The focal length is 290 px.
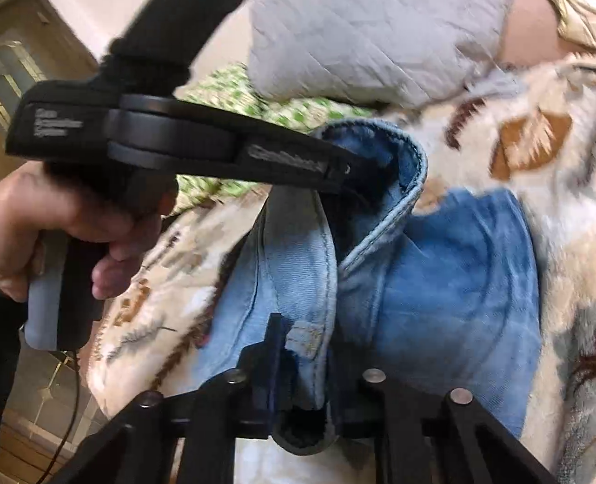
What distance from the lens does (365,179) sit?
15.2 centimetres

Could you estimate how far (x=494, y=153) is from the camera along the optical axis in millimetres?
251

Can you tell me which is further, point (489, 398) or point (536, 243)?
point (536, 243)

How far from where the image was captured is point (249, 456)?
0.581ft

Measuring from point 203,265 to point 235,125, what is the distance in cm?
41.0

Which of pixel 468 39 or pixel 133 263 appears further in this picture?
pixel 468 39

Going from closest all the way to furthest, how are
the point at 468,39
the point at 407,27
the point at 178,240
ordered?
the point at 468,39 → the point at 407,27 → the point at 178,240

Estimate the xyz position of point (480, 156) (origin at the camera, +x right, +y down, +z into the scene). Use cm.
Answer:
(20.5, -9.7, 26.3)

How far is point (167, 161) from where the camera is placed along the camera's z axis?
6.4cm

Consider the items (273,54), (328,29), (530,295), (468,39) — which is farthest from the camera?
(273,54)

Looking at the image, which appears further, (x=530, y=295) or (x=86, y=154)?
(x=530, y=295)

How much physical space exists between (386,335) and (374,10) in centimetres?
49.3

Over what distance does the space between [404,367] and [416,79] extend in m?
0.39

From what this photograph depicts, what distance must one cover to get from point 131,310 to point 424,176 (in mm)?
567

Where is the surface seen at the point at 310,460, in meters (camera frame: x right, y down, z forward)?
(0.008, 0.149, 0.154)

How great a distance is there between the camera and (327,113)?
0.51 meters

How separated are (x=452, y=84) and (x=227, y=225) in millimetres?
446

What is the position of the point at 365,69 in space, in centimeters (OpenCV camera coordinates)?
(10.8, -27.8, 39.3)

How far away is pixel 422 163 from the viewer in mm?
138

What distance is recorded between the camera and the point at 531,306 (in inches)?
4.32

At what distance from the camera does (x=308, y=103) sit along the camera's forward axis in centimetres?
52.7

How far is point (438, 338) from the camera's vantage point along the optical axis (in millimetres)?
137

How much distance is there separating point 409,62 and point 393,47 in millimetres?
38
